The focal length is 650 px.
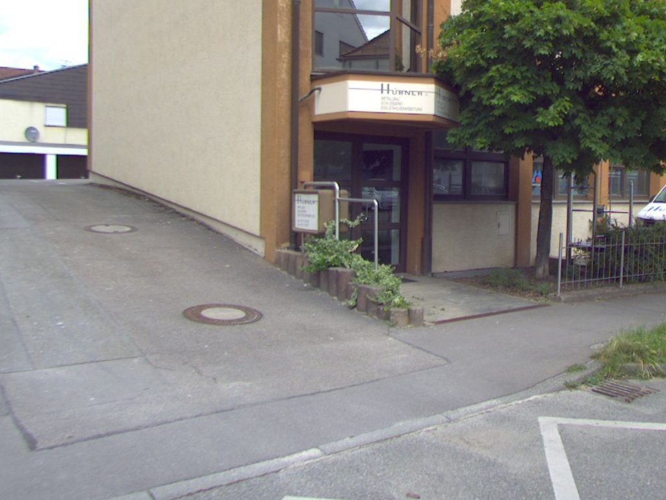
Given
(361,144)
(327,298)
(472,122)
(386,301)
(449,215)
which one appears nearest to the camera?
(386,301)

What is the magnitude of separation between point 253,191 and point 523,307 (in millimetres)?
4268

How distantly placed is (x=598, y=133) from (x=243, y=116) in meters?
5.16

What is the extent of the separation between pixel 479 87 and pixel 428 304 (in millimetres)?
2717

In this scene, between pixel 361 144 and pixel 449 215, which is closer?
pixel 361 144

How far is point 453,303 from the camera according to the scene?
8028 millimetres

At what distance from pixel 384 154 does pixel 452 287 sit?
3263mm

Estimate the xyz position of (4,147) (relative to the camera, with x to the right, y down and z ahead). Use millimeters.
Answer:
(-16077, -4974, 34317)

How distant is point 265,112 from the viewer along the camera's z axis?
30.3ft

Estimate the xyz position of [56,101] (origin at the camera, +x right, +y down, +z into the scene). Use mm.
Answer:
(-16113, -8509, 40154)

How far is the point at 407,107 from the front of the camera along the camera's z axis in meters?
8.41

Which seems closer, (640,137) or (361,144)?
(640,137)

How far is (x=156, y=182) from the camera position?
13430 millimetres

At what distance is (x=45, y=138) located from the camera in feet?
132

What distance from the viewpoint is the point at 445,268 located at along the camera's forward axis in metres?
10.9

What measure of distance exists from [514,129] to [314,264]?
128 inches

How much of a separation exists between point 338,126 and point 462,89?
6.62ft

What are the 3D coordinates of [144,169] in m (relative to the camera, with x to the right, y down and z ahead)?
(-3.88, -1.63, 14.08)

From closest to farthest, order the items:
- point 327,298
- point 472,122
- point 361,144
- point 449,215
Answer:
1. point 327,298
2. point 472,122
3. point 361,144
4. point 449,215

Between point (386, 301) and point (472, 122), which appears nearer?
point (386, 301)

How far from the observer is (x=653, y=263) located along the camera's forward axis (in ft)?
32.6

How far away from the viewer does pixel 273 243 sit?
361 inches

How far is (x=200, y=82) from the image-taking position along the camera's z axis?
11307 mm
